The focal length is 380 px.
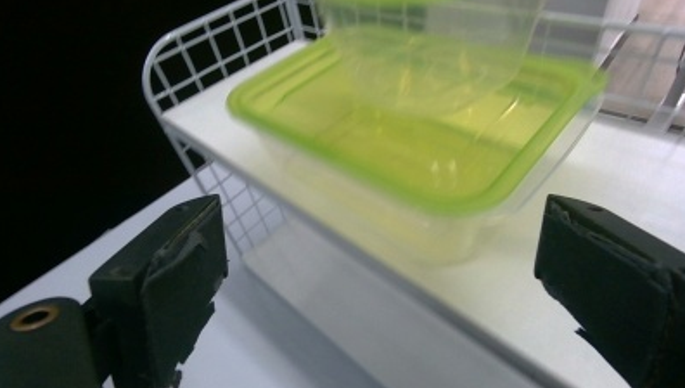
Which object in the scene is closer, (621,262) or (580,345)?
(621,262)

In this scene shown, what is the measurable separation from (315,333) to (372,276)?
7.8 centimetres

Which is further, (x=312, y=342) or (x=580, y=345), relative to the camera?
(x=312, y=342)

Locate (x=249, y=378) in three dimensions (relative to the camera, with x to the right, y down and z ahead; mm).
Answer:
(-84, 168, 344)

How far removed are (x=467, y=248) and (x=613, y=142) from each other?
10.8 centimetres

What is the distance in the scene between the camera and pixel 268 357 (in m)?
0.35

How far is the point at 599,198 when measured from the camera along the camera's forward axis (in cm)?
17.1

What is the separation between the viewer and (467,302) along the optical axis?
0.14 m

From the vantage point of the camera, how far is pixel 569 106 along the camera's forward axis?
144mm

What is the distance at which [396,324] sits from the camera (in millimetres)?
338

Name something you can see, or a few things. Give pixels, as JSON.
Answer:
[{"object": "bowl", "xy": [431, 44]}, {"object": "green box", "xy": [398, 148]}]

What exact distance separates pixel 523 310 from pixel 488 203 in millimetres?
53

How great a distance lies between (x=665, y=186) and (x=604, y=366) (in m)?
0.10

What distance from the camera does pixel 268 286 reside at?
1.335 ft

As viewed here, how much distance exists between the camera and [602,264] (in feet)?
0.23

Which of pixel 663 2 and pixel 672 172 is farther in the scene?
pixel 663 2

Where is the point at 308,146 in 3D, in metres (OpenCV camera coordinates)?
(-0.014, -0.020, 0.155)

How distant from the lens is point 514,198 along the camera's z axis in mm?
117
